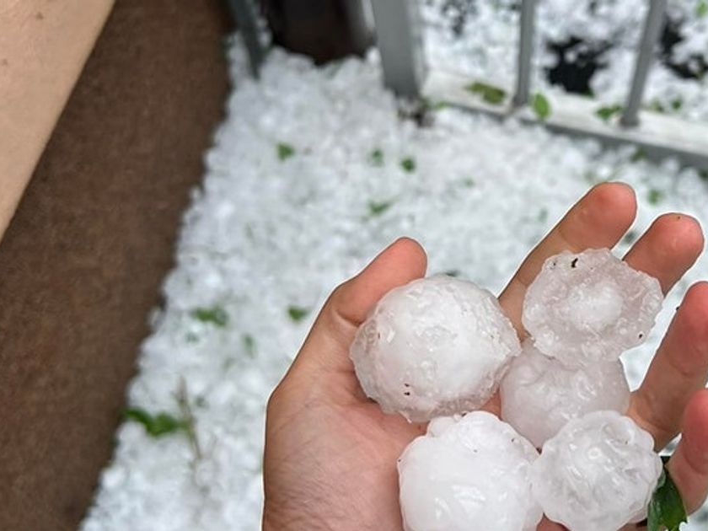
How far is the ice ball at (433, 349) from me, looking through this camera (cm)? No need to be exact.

48 centimetres

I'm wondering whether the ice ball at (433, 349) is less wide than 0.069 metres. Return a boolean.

true

